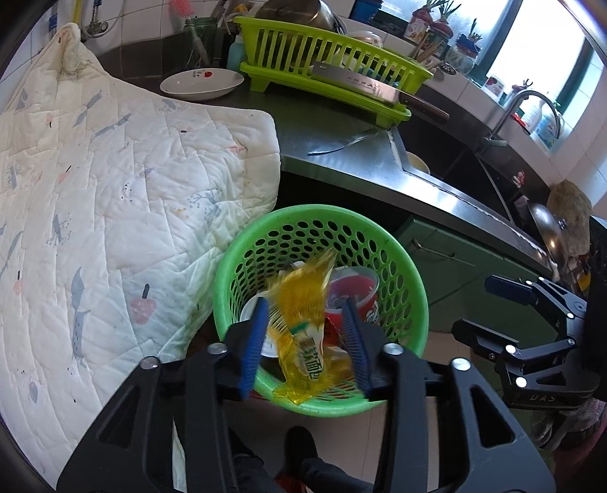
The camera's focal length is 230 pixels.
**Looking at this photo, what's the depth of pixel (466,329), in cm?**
About 12.3 centimetres from the camera.

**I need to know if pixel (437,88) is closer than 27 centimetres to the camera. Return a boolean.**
False

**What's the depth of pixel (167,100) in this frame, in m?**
I'd estimate 0.314 metres.

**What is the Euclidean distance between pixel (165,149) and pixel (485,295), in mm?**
Straight line: 934 millimetres.

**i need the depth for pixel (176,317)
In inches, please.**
Around 7.8 inches.

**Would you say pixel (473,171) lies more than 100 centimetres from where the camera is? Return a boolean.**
False

